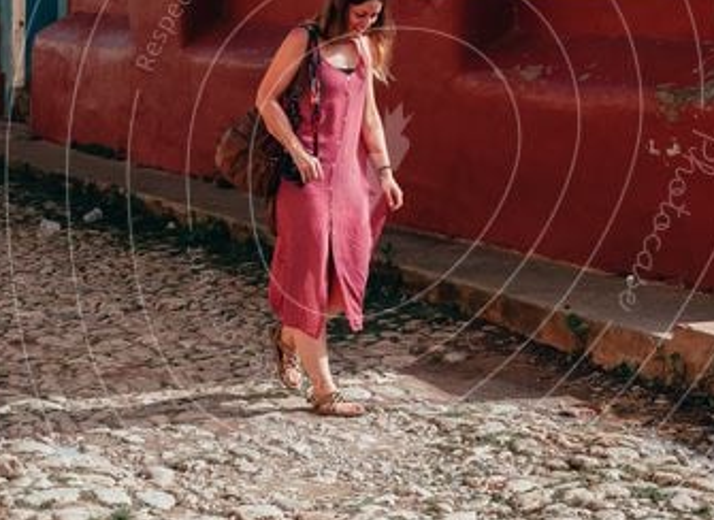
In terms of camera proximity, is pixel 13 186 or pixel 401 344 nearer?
pixel 401 344

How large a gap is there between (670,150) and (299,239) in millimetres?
1740

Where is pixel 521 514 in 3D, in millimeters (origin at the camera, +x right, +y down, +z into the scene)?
(430, 667, 4821)

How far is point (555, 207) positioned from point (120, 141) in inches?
201

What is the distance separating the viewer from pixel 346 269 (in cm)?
602

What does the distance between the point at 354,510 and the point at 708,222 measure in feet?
8.06

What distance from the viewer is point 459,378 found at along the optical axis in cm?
647

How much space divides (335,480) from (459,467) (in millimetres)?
376

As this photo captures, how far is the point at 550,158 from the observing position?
7.64 m

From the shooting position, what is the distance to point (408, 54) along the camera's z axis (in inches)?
338

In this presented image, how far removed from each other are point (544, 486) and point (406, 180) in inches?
150

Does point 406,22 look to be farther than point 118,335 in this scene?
Yes

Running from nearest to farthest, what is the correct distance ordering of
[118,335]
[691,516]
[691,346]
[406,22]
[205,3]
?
[691,516]
[691,346]
[118,335]
[406,22]
[205,3]

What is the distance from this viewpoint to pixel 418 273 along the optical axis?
7.70m

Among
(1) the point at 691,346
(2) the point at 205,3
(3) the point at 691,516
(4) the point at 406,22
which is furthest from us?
(2) the point at 205,3

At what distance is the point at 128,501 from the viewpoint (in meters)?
4.95

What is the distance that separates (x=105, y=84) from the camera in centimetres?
1225

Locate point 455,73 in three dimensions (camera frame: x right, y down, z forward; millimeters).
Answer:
(442, -841, 8261)

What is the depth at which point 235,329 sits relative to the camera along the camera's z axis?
23.9 feet

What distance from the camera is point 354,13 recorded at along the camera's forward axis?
5818 millimetres

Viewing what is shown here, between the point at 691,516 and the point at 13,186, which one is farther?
the point at 13,186

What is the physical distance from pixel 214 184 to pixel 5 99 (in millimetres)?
4998

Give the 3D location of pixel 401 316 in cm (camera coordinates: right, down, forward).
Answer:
(18, 23, 748)
